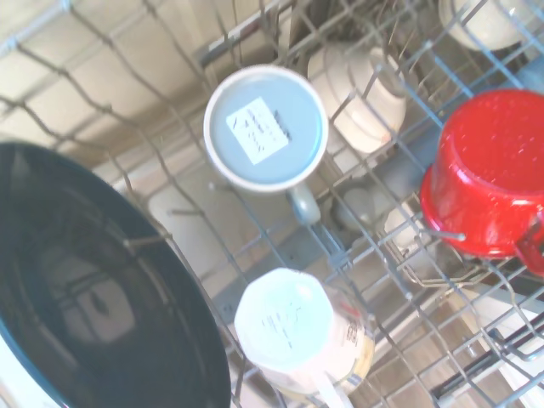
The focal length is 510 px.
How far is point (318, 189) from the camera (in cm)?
39.8
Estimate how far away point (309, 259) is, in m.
0.421
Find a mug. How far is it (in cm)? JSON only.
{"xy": [265, 116], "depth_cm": 30.6}
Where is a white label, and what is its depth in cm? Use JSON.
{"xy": [259, 135], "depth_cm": 30.6}
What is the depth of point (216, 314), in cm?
40.6
